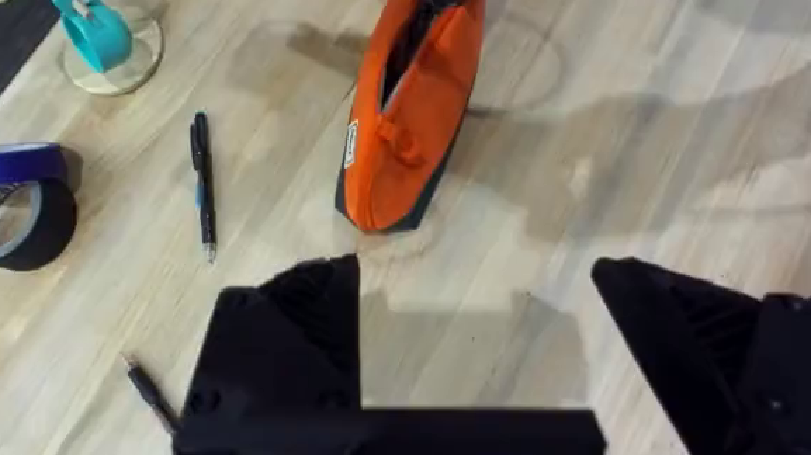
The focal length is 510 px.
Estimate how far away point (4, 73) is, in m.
1.604
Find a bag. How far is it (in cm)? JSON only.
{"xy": [415, 106], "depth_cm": 37.5}
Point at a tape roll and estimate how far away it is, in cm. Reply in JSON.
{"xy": [6, 202], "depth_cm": 48.2}
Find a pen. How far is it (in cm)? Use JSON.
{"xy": [203, 183], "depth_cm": 46.3}
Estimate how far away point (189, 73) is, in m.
0.502
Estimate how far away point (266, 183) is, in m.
0.465
